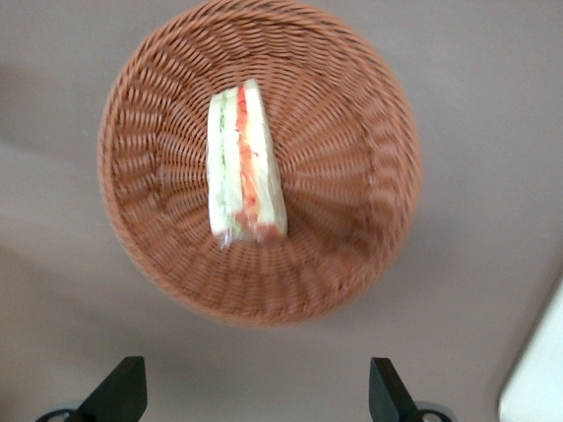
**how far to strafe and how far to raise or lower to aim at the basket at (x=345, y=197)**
Right by 7.0 centimetres / up by 5.9 centimetres

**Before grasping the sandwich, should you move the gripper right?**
No

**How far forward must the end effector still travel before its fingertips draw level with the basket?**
23.3 centimetres

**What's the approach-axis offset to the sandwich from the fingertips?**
15.3 centimetres

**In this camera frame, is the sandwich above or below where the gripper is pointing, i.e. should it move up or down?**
Up

